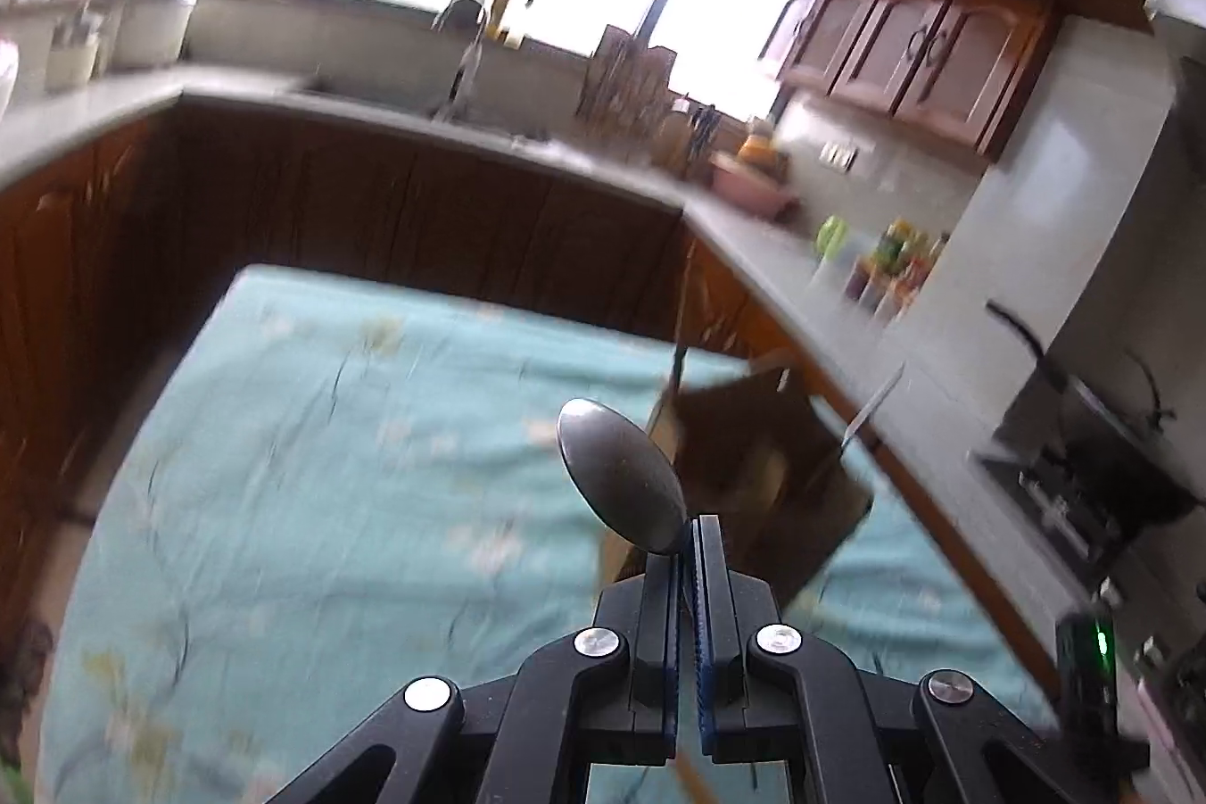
How long is the metal spoon @ 621,476, as best you can tell? Reply in plain English. -> From one end to the other, the metal spoon @ 621,476 is roughly 1.6 inches.
How far off is the grey kitchen counter @ 855,353 from whoever took this picture? Reply in plain English. -> Judging by eye, the grey kitchen counter @ 855,353 is 37.3 inches from the camera.
What's the depth of the metal spoon @ 621,476 in this frame? Reply in plain English. -> The distance between the lens and the metal spoon @ 621,476 is 4.4 inches.
